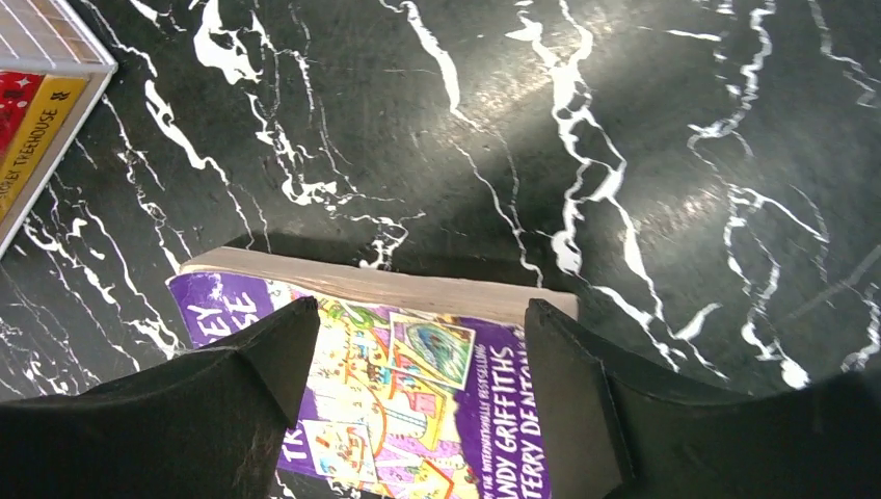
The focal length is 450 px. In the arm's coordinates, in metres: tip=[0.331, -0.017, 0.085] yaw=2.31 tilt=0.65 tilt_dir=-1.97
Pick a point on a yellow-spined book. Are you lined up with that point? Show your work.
Yellow-spined book: pixel (59, 90)
Where the gripper would land, going straight down: (469, 248)
Error right in the image ≈ -0.204 m
Error up in the image ≈ 0.074 m
Image right, in the arm's axes = (cos(yaw), sin(yaw)) = (cos(2.31), sin(2.31)) = (-0.674, 0.739)
Image up, in the arm's axes = (-sin(yaw), cos(yaw)) = (-0.739, -0.674)
Move = error right × image right + error up × image up = -0.204 × (-0.674, 0.739) + 0.074 × (-0.739, -0.674) = (0.083, -0.201) m
Goal = tip + move = (0.331, -0.017) + (0.083, -0.201) = (0.414, -0.218) m
Length of the move = √(0.083² + (-0.201)²) = 0.217 m
Lined up (within 0.02 m)? 0.217 ≥ 0.02, so no
